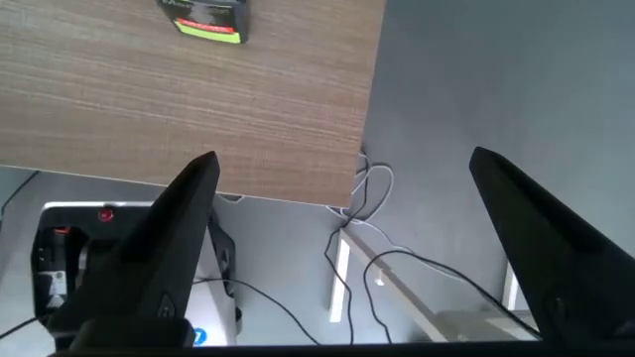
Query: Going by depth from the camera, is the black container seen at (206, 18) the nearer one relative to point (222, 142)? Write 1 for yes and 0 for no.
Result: 1
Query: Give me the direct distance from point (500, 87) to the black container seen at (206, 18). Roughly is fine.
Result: 48 in
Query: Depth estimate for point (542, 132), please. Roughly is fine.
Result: 49 in
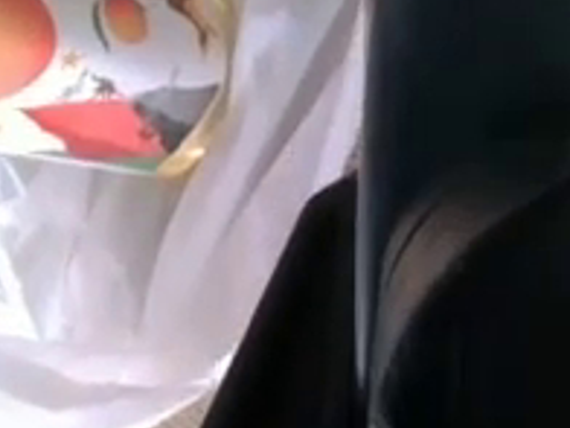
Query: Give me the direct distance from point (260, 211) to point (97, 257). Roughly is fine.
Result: 3 in
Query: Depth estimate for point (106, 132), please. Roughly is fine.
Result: 12 in
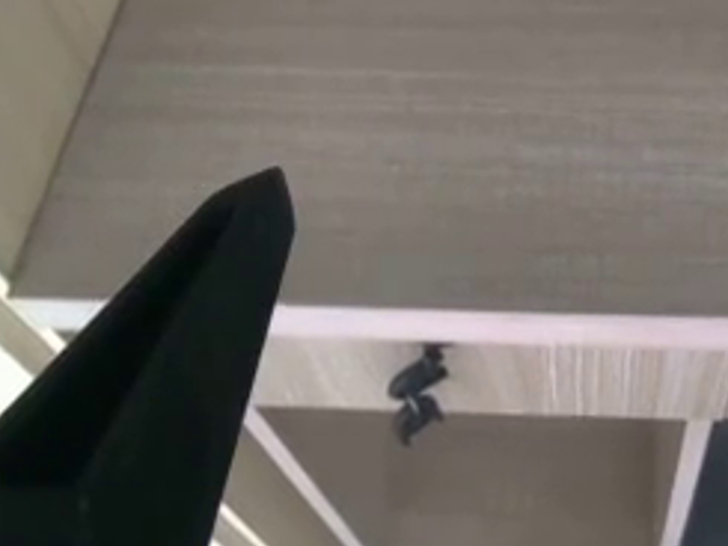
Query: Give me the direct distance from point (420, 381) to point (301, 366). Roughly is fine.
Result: 3 in
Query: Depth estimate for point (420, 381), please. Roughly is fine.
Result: 17 in
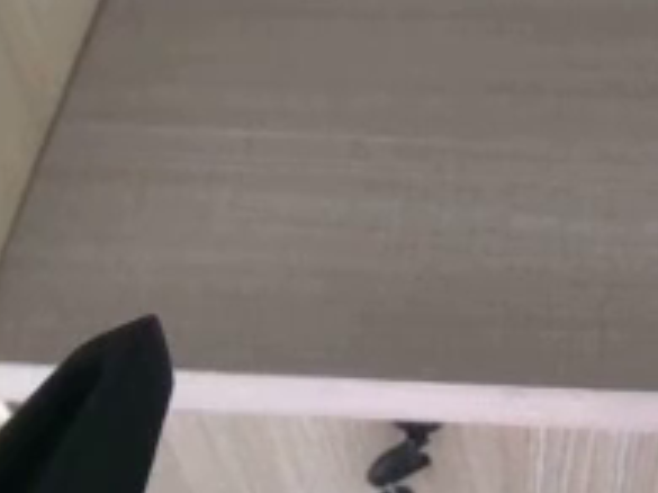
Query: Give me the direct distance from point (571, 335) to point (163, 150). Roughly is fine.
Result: 8 in
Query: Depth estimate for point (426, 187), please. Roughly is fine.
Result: 19 in
